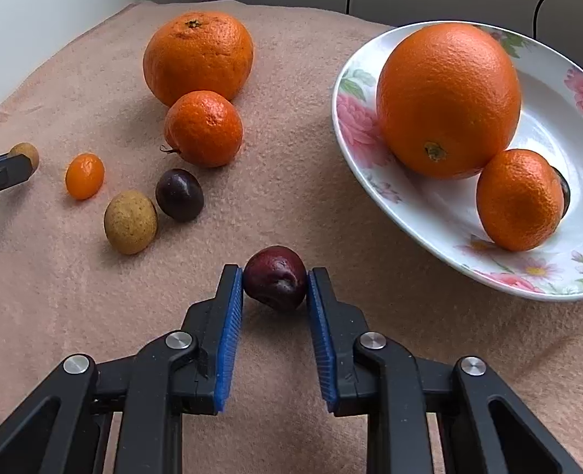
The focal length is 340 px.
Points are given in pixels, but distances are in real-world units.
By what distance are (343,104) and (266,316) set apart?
95 millimetres

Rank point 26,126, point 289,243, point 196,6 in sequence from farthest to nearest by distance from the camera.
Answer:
point 196,6 → point 26,126 → point 289,243

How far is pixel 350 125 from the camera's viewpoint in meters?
0.14

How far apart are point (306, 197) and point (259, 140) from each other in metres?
0.05

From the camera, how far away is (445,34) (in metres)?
0.10

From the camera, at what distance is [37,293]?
14.1 cm

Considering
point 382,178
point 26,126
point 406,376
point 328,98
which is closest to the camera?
point 406,376

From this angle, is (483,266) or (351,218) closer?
(483,266)

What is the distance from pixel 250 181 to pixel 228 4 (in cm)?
23.8

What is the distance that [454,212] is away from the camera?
129 mm

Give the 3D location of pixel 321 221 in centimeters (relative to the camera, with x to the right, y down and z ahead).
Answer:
(1.3, -0.7, 14.7)

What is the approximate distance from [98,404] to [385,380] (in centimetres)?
6.6

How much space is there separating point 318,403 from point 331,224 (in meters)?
0.07

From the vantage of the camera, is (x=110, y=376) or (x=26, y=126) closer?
(x=110, y=376)

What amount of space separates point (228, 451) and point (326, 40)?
0.833 ft

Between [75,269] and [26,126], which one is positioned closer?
[75,269]

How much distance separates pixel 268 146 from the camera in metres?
0.17

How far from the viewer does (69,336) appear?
5.06 inches

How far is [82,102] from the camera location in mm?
227

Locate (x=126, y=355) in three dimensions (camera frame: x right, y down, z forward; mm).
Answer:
(-68, 52, 123)

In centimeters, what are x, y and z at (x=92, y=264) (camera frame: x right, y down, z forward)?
(-9.9, 1.6, 14.8)

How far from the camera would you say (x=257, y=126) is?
0.591 feet

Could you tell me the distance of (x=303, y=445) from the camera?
100mm
